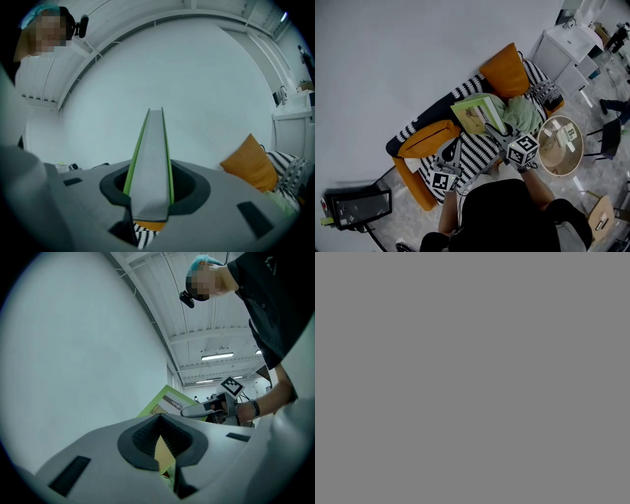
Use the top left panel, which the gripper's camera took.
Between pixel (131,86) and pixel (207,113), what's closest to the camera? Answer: pixel (207,113)
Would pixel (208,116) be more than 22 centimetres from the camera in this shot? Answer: yes
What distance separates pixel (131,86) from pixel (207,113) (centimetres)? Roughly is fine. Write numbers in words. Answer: seventy-three centimetres
